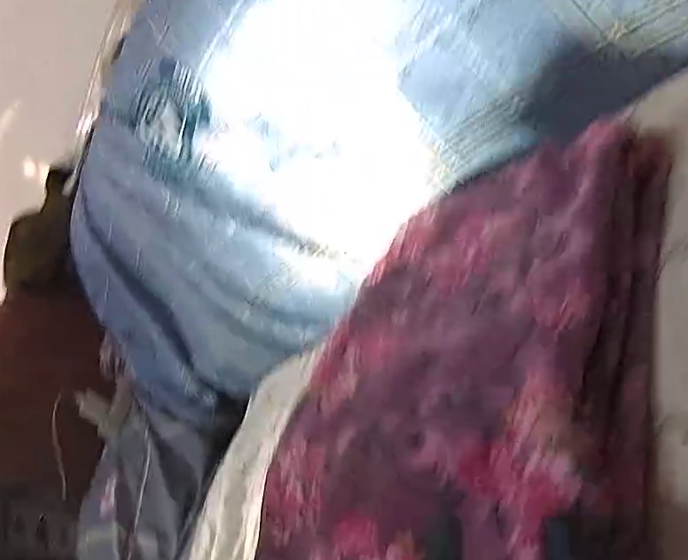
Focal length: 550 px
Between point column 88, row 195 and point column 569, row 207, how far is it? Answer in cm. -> 73.1 cm
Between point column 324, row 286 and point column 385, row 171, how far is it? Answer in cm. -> 14.9 cm
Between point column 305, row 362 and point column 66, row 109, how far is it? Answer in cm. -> 79.2 cm
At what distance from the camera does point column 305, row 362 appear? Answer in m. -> 0.578 m
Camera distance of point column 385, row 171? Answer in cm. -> 41.7 cm
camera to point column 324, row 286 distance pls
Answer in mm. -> 526 mm
